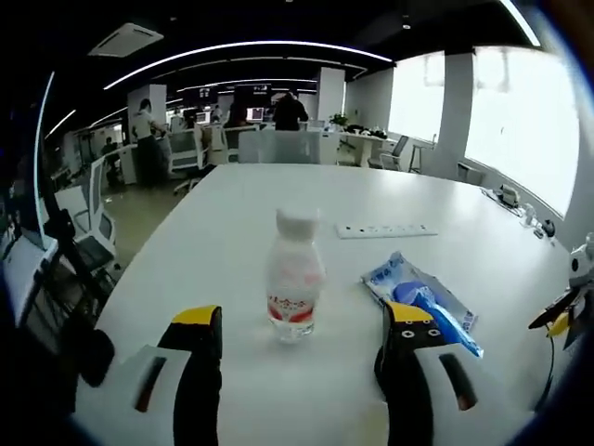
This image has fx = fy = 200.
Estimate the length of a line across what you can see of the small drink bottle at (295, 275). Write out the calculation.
Physical size ≈ 4.9 cm
Edge pixels: (265, 275), (325, 275)
Apparent size = 325 − 265 = 60 px
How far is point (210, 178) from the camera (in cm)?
70.2
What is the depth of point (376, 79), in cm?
391.3
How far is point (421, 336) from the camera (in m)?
0.061
